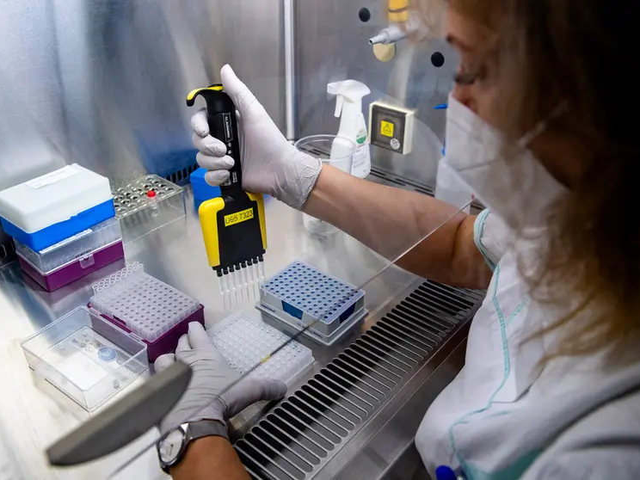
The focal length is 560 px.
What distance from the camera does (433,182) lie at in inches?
46.6

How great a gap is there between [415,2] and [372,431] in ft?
1.88

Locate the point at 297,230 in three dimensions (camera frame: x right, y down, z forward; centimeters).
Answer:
(-4, -2, 109)

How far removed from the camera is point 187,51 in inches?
49.2

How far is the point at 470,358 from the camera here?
828mm

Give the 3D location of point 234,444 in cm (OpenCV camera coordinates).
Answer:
(-12, 28, 77)

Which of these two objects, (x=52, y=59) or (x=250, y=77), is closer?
(x=52, y=59)

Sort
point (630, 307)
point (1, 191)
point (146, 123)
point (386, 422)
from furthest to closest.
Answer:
point (146, 123)
point (1, 191)
point (386, 422)
point (630, 307)

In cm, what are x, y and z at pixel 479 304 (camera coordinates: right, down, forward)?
(30, 12, 105)

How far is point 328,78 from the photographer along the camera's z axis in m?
1.41

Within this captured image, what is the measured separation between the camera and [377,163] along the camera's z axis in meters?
1.33

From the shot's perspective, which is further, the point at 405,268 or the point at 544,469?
the point at 405,268

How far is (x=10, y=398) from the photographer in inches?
31.7

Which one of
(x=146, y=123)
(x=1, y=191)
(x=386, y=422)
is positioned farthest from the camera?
(x=146, y=123)

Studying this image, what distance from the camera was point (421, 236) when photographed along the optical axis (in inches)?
40.9

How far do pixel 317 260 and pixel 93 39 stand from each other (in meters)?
0.61

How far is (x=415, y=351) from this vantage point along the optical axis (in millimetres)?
940

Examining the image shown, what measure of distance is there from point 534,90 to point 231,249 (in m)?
0.57

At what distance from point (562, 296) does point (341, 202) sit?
55 centimetres

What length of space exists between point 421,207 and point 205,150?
16.2 inches

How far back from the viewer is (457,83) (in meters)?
0.60

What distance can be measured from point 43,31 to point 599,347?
1008 mm
